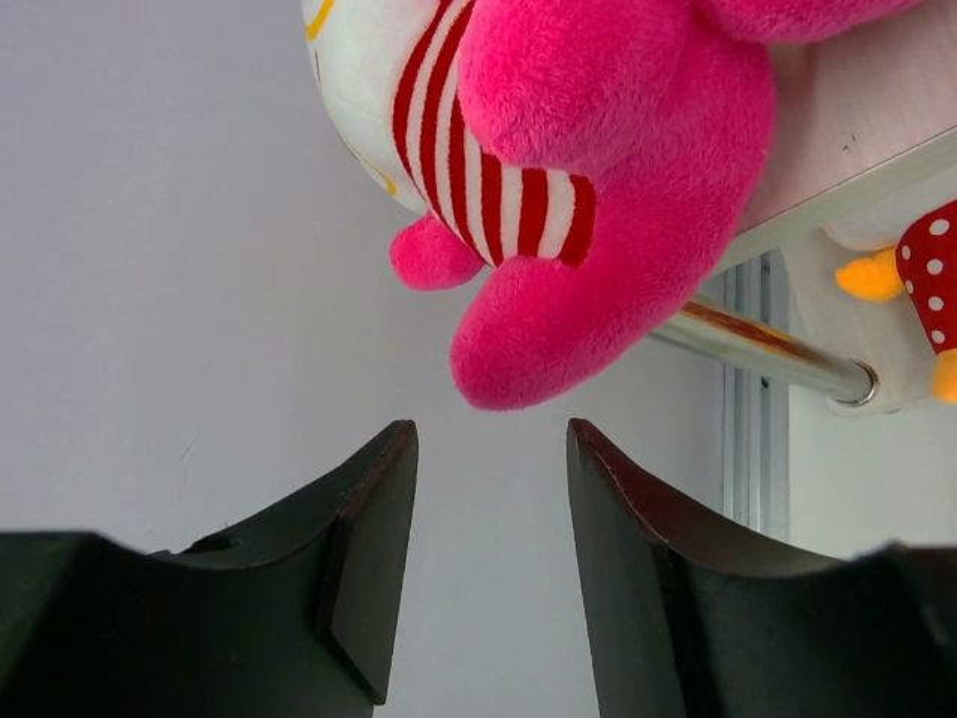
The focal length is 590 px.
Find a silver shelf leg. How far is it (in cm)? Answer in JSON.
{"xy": [706, 328], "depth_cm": 24.7}
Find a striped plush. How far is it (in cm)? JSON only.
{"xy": [576, 145], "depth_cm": 9.9}
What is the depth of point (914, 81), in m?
0.124
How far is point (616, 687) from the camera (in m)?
0.091
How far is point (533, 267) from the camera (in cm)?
13.5
